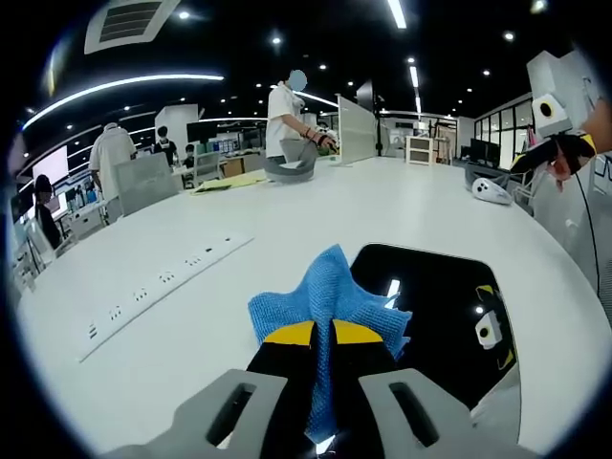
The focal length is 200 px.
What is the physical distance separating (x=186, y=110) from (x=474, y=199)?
21.696 ft

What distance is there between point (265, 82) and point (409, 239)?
564.9 cm

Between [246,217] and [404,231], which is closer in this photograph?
[404,231]

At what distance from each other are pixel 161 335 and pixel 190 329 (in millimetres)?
31

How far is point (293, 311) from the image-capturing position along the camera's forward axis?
4.82 inches

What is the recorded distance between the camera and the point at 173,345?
0.358 ft

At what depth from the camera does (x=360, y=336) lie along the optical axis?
0.286 ft

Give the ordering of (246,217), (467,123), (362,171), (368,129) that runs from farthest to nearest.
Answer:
(467,123) > (368,129) > (362,171) > (246,217)

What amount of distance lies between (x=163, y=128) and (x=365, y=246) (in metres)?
4.257

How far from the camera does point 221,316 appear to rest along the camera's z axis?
143mm

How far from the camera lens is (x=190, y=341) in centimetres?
11.6

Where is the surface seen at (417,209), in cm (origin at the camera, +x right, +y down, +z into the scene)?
(19.2, -4.7, 35.1)

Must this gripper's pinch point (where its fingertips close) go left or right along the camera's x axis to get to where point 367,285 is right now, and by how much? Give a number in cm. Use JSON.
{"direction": "right", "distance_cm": 4.7}

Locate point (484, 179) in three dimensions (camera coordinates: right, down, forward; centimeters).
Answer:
(48.3, -15.8, 41.6)

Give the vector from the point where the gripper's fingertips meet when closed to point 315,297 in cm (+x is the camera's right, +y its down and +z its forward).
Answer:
(0.1, -0.8, 0.4)

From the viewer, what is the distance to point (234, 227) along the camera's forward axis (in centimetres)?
31.2

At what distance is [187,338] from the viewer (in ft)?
0.387

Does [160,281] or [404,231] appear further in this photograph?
[404,231]

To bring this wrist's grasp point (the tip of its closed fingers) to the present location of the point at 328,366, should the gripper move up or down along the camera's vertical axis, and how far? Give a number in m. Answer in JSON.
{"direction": "down", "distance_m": 0.018}

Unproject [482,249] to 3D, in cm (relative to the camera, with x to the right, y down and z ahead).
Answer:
(22.7, 2.0, 20.8)

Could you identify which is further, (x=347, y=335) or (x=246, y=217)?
(x=246, y=217)

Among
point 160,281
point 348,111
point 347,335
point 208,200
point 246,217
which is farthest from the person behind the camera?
point 348,111

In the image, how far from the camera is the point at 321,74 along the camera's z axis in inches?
146.53

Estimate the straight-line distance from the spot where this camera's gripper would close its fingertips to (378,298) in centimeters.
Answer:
5.4

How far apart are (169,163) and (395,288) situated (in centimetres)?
426.4

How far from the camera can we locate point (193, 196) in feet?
1.924

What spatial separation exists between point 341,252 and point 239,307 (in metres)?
0.097
